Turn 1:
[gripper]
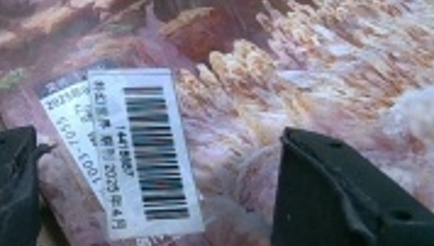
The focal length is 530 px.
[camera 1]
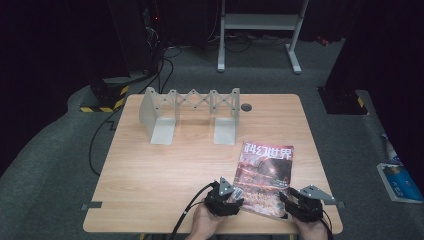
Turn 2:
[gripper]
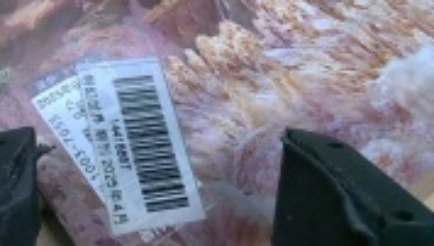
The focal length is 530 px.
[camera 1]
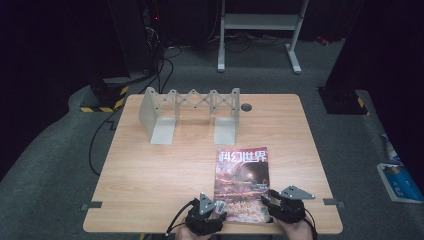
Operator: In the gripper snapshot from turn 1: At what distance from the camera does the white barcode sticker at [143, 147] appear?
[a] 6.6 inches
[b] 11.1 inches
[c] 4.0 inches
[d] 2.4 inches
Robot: c
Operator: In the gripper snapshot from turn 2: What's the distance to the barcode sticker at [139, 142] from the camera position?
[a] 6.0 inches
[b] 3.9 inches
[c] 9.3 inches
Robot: b
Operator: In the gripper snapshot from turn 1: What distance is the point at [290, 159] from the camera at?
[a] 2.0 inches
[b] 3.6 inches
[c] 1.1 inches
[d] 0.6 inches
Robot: b
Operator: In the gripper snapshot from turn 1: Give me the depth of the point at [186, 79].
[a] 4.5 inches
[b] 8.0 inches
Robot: a
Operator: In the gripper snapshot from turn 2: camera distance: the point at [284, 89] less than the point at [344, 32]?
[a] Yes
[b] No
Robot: a
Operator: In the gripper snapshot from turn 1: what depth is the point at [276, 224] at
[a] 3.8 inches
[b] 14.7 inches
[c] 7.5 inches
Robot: a
